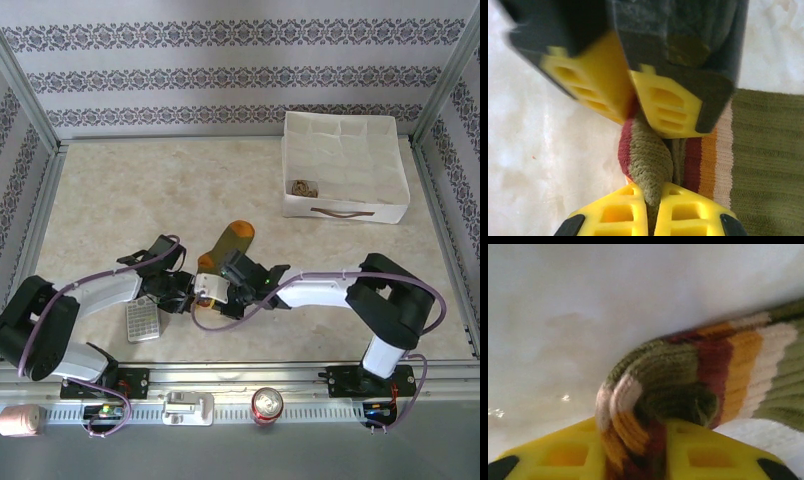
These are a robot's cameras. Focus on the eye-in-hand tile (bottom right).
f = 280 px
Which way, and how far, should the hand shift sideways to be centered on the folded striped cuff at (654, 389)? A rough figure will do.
right: 5 millimetres
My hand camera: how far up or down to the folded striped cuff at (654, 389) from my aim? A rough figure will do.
up: 22 millimetres
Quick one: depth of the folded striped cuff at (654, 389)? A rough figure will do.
around 78 millimetres
